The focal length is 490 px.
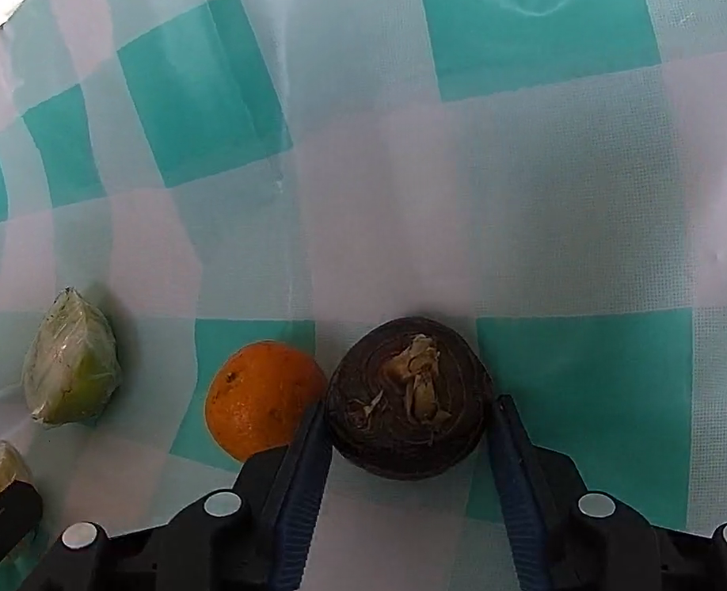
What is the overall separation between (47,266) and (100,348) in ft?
0.298

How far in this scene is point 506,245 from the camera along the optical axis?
0.392ft

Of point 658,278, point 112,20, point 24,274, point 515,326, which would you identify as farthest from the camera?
point 24,274

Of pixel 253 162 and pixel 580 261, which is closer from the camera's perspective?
pixel 580 261

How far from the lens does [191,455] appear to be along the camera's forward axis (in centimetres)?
16.4

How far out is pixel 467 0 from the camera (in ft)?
0.350

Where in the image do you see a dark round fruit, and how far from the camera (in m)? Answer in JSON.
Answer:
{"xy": [409, 398], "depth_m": 0.109}

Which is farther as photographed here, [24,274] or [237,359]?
[24,274]

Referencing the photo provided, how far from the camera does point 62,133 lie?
0.197 metres

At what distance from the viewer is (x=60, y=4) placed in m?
0.156

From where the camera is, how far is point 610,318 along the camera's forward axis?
10.6 centimetres

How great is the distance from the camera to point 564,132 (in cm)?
10.5

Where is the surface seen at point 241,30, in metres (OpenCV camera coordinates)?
(-0.040, -0.082, 0.134)

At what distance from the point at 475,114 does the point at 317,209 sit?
5.9cm

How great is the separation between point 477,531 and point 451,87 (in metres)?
0.113

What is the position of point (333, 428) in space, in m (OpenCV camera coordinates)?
(-0.008, 0.032, 0.116)

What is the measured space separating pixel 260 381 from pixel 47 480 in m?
0.154

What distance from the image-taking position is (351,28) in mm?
123
